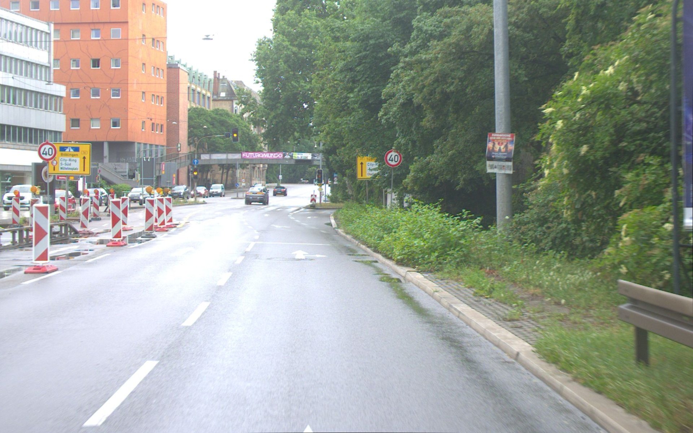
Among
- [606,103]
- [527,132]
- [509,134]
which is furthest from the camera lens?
[527,132]

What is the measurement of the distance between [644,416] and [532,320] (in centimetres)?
631

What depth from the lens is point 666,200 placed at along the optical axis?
16.8 m

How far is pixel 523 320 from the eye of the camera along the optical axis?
14.1 metres

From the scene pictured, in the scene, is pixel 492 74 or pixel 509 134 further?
pixel 492 74

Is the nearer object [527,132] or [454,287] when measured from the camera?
[454,287]

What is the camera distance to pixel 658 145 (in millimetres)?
18334

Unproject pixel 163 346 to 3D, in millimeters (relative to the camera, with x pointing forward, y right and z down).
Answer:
(12040, -1760, 1305)

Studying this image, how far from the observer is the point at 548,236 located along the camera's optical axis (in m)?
24.3

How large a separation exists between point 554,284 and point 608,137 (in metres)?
2.69

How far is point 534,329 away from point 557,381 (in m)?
3.57

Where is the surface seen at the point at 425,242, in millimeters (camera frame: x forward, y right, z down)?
(23512, 1536, 578)

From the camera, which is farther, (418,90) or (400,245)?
(418,90)

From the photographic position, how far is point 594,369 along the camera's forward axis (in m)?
9.47

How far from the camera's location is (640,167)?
57.6 feet

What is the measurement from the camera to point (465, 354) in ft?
38.5

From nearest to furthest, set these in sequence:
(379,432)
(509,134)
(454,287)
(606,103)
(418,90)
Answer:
(379,432) → (606,103) → (454,287) → (509,134) → (418,90)

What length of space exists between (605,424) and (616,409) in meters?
0.27

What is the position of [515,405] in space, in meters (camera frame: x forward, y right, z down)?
(8.87, 1.23, 1.38)

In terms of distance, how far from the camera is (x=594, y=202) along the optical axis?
20.6 meters

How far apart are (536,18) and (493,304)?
1507cm

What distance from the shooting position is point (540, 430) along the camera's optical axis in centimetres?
803

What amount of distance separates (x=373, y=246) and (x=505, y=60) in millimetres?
7772
